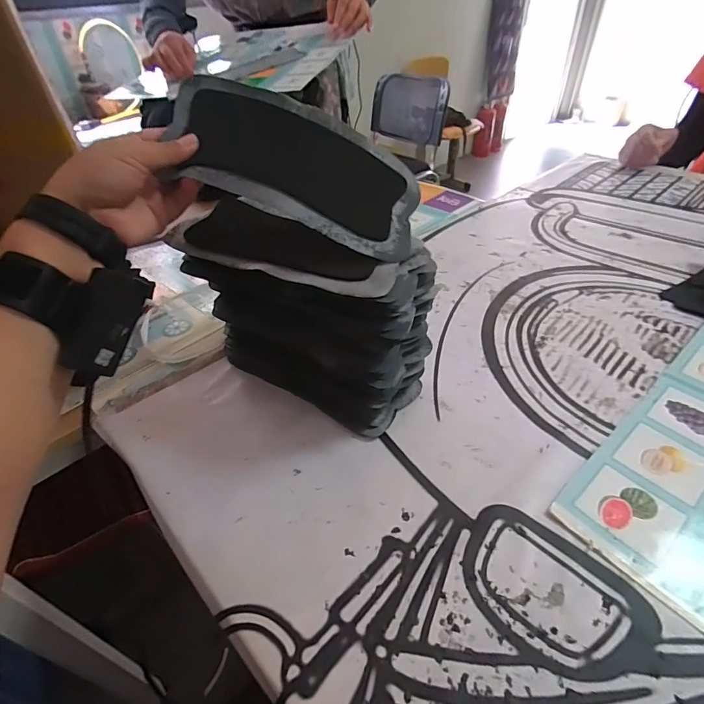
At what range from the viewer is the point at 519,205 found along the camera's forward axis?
836 millimetres

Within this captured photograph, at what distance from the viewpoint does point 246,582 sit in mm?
327

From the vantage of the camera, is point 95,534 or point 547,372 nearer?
point 547,372

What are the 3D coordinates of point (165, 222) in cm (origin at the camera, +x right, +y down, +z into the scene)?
(-15.5, -10.7, 34.7)

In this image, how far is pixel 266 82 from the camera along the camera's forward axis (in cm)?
77.9

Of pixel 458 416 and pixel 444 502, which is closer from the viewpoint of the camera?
pixel 444 502

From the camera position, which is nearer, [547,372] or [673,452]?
[673,452]

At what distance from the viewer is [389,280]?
1.023 ft

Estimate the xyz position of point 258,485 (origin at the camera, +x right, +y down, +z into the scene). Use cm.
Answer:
(-8.6, 12.4, 38.8)

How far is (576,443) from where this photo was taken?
40.9cm

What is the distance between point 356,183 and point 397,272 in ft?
0.289

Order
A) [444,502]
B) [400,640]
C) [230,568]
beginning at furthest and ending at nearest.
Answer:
[444,502], [230,568], [400,640]

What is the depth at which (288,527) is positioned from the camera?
0.359m

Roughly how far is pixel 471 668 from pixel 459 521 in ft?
0.334

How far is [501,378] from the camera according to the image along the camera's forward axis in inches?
18.95

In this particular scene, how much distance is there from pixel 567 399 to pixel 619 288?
0.834 feet

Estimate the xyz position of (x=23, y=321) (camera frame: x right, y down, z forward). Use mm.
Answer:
(-205, -19, 260)

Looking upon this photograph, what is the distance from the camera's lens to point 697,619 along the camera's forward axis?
0.297 meters

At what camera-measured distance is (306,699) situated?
0.887 feet

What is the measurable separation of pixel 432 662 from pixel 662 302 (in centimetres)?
54.9

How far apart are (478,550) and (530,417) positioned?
0.160m

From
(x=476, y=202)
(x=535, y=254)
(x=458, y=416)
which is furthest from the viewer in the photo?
(x=476, y=202)

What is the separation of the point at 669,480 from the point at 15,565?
2.889 ft
